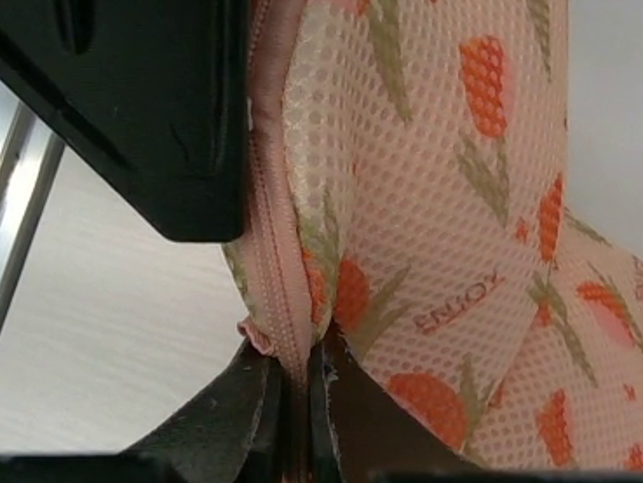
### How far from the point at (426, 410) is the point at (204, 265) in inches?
6.0 inches

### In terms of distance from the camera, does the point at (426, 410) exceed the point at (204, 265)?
no

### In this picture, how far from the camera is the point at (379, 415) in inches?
3.6 inches

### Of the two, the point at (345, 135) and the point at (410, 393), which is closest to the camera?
the point at (345, 135)

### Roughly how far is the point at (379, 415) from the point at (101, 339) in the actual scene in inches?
8.7 inches

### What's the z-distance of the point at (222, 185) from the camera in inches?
4.0 inches

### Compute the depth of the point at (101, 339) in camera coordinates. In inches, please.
11.3 inches

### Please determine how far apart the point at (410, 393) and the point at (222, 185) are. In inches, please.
3.0 inches

